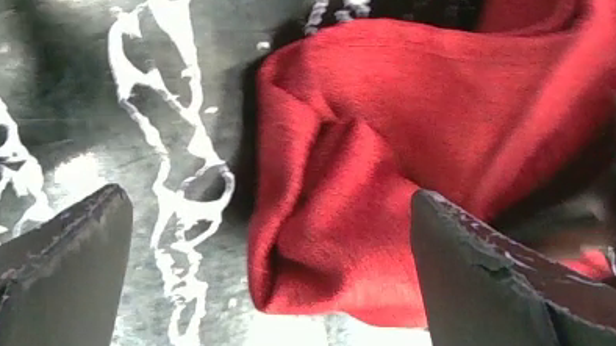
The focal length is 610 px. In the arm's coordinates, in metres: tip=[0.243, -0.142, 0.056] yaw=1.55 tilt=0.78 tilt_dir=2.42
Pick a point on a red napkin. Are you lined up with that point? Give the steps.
Red napkin: at (379, 108)
Going straight down, the gripper lands at: (190, 148)
Error right in the picture: about 0.064 m
Error up in the picture: about 0.007 m
Picture right, in the arm's axes = (cos(yaw), sin(yaw)) = (cos(1.55), sin(1.55)) = (0.021, 1.000)
Picture up, in the arm's axes = (-sin(yaw), cos(yaw)) = (-1.000, 0.021)
Move = error right * picture right + error up * picture up = 0.064 * (0.021, 1.000) + 0.007 * (-1.000, 0.021) = (-0.006, 0.064) m
Target = tip + move = (0.243, -0.142) + (-0.006, 0.064) = (0.237, -0.078) m
Distance to move = sqrt((-0.006)^2 + 0.064^2) = 0.064 m
Lined up (within 0.02 m)? 0.064 >= 0.02, so no
